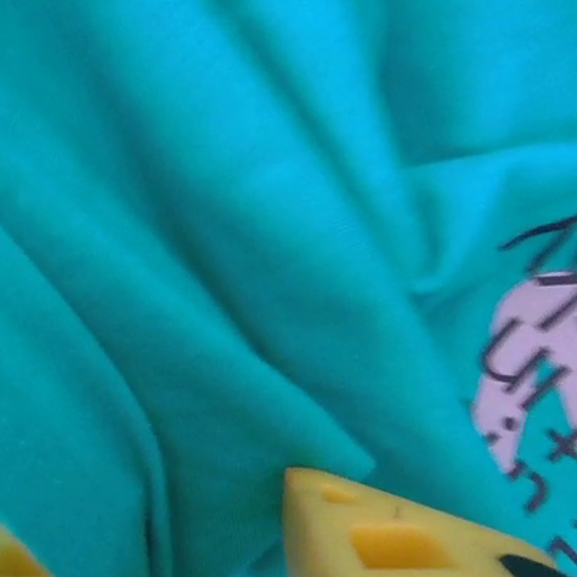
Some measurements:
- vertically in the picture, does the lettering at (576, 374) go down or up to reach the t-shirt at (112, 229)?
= up
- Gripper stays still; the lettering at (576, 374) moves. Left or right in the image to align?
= left
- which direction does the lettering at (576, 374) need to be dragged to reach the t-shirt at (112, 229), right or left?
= left
